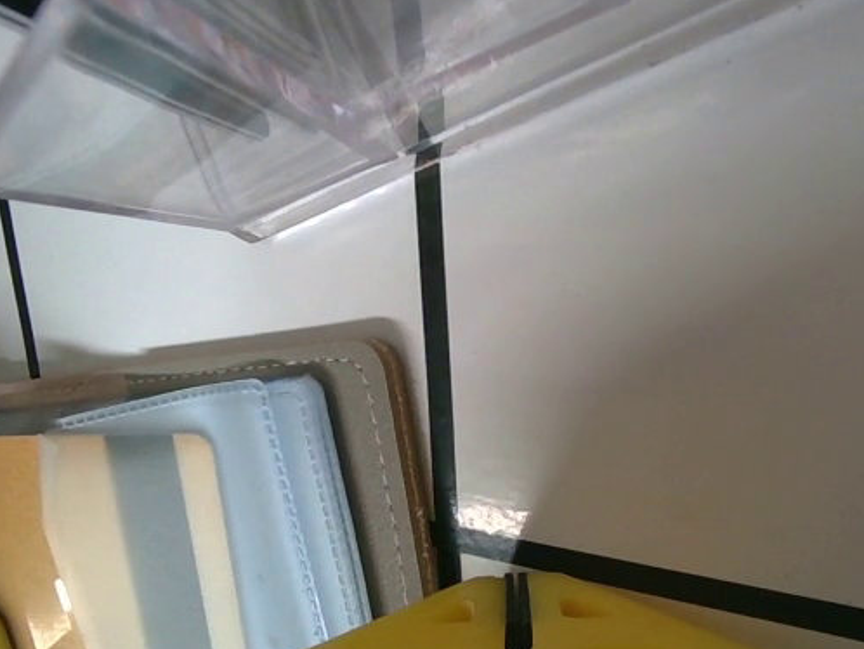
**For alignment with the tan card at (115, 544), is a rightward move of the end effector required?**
Nope.

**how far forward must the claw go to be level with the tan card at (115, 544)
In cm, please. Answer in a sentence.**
Looking down the gripper's axis, the fingertips are behind the tan card at (115, 544) by 2.2 cm.

